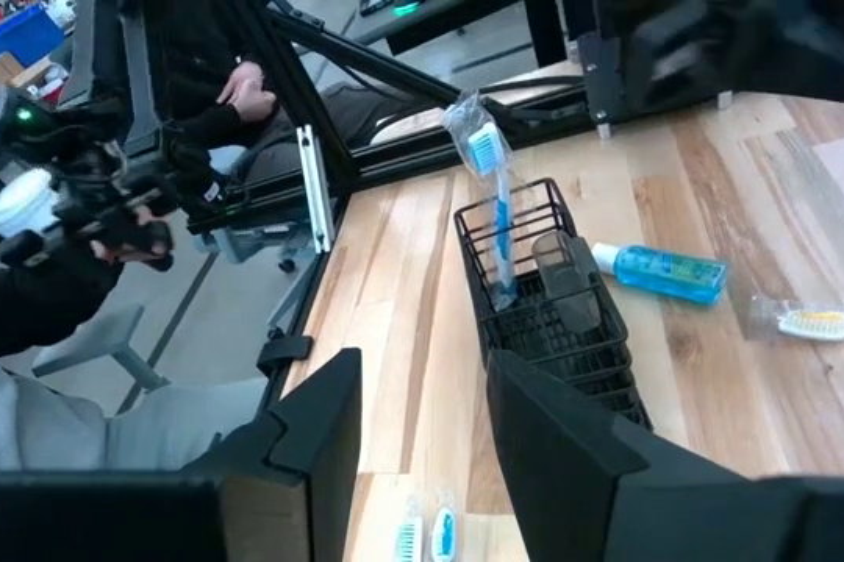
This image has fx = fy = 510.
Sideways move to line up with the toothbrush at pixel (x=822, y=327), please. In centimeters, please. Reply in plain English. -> I need to move sideways to line up with the toothbrush at pixel (x=822, y=327), and the move is 25.2 cm right.
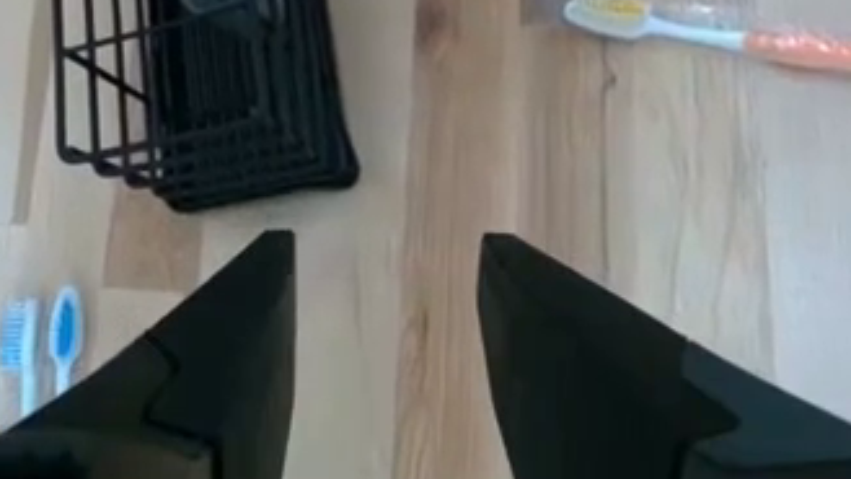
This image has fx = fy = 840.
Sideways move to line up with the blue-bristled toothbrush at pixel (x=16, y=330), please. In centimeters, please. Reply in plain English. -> I need to move sideways to line up with the blue-bristled toothbrush at pixel (x=16, y=330), and the move is 13.8 cm left.
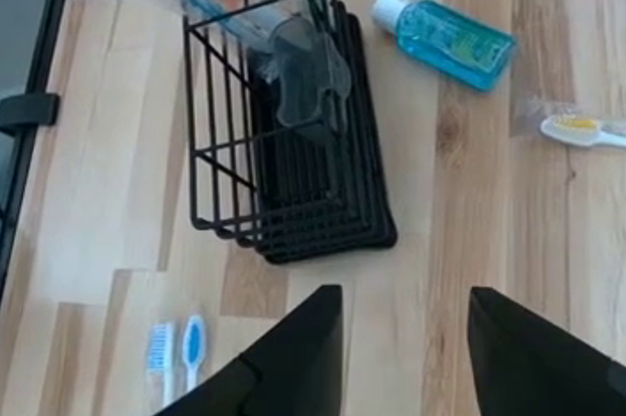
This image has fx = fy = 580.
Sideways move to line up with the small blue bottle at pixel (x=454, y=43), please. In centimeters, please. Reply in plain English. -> I need to move sideways to line up with the small blue bottle at pixel (x=454, y=43), and the move is 5.0 cm right.
